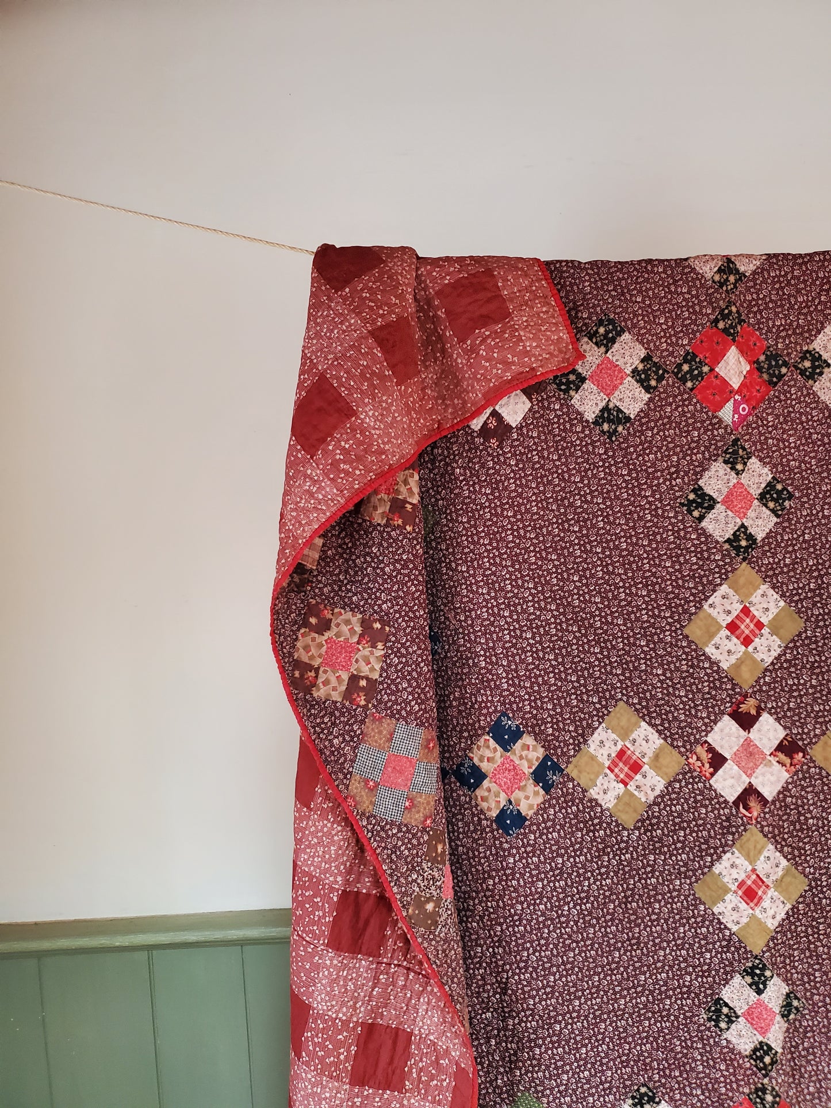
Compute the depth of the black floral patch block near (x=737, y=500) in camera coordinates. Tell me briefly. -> Its depth is about 1.2 m.
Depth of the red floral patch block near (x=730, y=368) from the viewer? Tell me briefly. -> Close to 1.2 m.
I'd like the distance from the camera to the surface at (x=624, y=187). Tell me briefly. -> Close to 1.6 m.
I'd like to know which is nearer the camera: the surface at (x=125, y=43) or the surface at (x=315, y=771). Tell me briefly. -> The surface at (x=315, y=771) is in front.
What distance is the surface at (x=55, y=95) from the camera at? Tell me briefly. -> 1.5 m, roughly.
